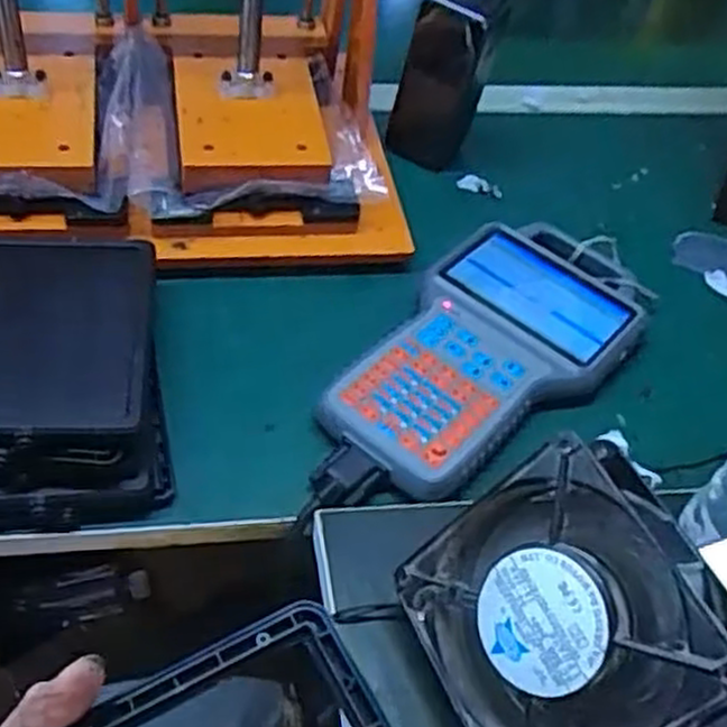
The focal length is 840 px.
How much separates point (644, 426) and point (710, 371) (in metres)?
0.086

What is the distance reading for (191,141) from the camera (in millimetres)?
578

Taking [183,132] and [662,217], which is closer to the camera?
[183,132]

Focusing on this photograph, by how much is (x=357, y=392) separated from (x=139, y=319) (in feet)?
0.495

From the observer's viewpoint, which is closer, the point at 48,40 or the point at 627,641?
the point at 627,641

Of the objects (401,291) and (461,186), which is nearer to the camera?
(401,291)

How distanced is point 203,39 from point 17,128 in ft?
0.597

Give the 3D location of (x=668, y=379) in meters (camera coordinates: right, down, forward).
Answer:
(0.205, 0.012, 0.597)

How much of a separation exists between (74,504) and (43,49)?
1.272ft

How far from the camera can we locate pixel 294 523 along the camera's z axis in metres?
0.466

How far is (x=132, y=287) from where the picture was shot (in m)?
0.536

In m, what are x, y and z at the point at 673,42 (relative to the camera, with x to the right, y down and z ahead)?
(0.446, -0.468, 1.297)

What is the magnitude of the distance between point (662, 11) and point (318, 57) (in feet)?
2.524

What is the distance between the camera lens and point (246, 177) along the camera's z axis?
57.7 centimetres

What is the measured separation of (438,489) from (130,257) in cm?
24.6

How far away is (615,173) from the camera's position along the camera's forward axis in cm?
73.6

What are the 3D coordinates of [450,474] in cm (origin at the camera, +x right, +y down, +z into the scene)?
(4.8, 6.3, 48.3)

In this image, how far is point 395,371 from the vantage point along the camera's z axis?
523 mm

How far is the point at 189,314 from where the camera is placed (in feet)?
1.851

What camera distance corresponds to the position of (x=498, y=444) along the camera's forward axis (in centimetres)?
50.4

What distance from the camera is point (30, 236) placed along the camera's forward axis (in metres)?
0.540

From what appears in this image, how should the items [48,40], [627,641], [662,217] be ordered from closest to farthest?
1. [627,641]
2. [48,40]
3. [662,217]

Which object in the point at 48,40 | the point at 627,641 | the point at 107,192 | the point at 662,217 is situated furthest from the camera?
the point at 662,217
